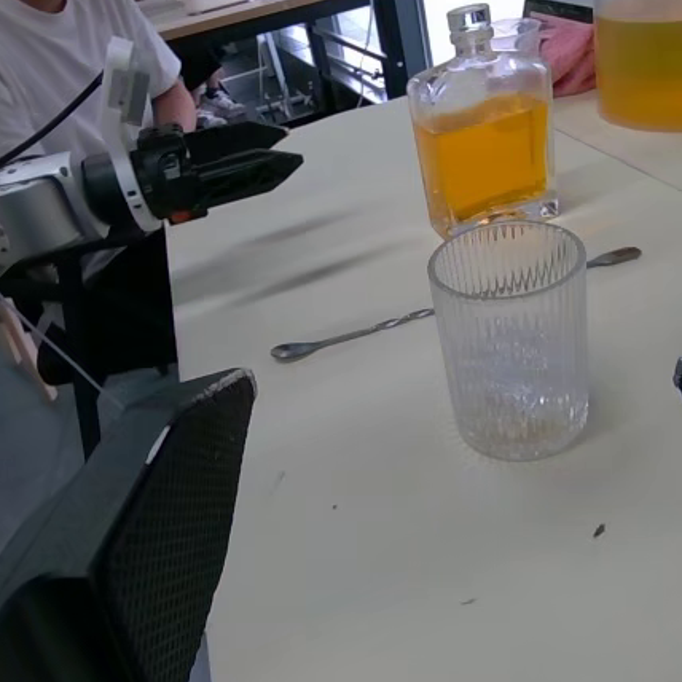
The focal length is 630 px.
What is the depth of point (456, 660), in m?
0.225
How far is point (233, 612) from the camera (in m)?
0.255
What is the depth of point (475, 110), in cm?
44.5
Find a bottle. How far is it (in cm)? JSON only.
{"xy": [480, 104], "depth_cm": 44.3}
